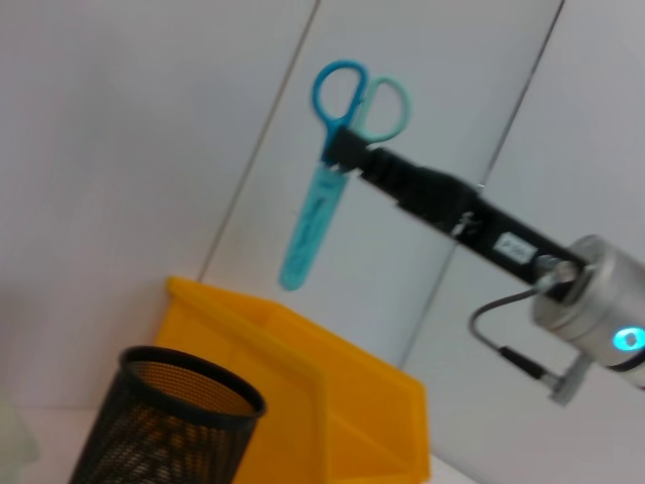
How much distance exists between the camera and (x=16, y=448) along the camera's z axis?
302mm

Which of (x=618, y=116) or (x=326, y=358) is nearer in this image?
(x=326, y=358)

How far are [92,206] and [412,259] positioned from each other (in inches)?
17.65

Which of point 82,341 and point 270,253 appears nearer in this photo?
point 82,341

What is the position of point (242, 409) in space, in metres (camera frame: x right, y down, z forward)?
(-0.042, 0.095, 0.353)

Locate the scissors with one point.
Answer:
(319, 191)

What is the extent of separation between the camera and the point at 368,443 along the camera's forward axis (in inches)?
19.91

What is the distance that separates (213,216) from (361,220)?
0.681 feet

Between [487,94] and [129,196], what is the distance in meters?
0.50

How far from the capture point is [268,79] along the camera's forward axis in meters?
0.52

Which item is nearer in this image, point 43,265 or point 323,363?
point 43,265

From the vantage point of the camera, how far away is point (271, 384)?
0.42m

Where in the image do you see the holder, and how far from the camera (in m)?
(171, 425), 0.293 m

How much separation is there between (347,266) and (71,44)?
0.38 m

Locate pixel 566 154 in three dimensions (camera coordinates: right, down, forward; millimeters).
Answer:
(318, -113, 784)

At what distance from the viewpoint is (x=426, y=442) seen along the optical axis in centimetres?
48.9

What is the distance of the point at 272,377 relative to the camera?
42.5 cm

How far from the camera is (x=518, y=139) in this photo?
32.49 inches

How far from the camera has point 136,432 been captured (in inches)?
11.73
